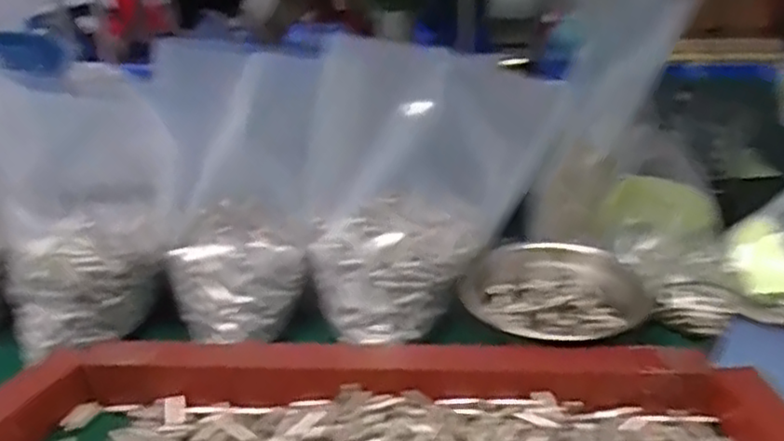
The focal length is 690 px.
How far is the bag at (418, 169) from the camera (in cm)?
49.3
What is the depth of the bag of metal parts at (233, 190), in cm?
51.7
